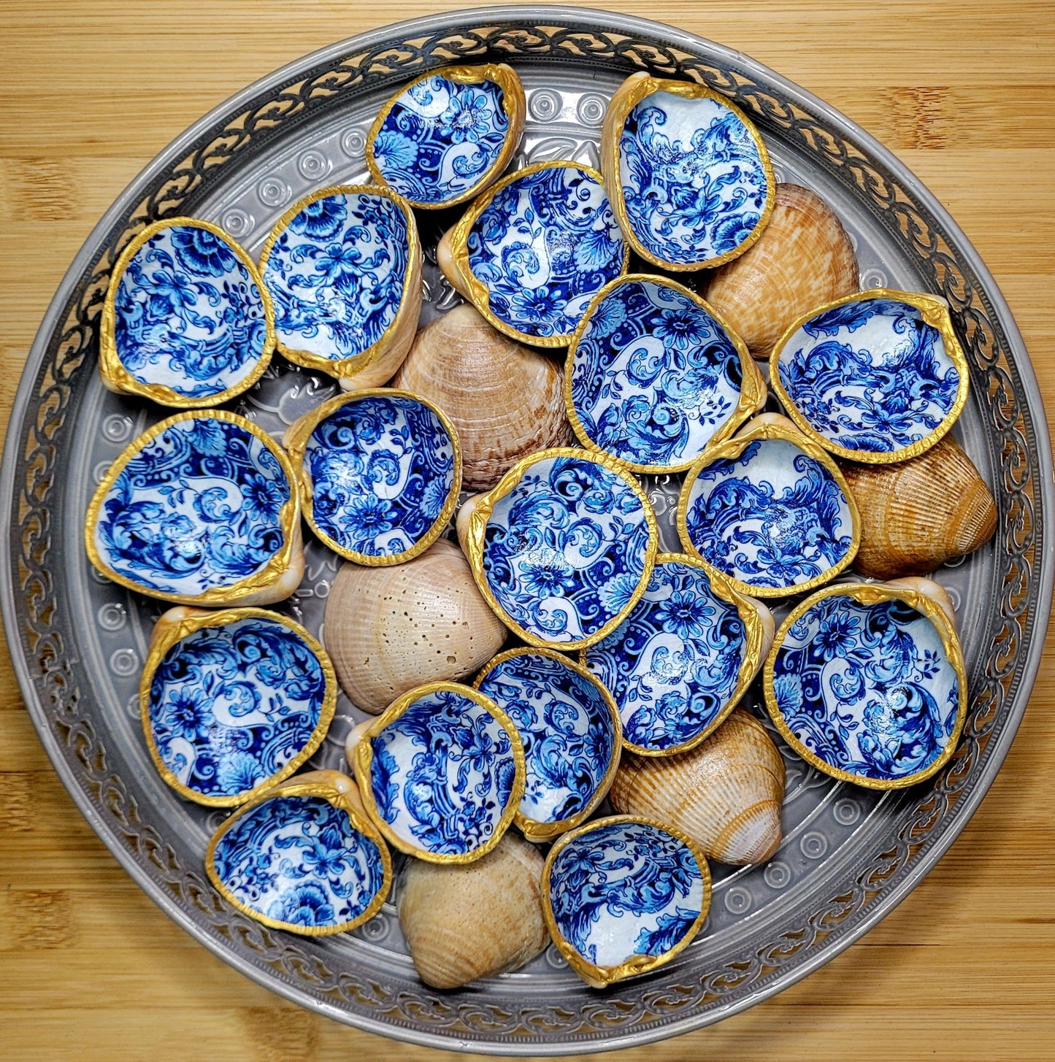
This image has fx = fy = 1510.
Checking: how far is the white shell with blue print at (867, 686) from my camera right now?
0.448 m
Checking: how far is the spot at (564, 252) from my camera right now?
0.450 m
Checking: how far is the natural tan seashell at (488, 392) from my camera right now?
0.440 m
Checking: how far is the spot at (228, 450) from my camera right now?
0.433 m
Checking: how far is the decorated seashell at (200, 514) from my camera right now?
0.438 m
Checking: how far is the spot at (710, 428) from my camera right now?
0.449 m
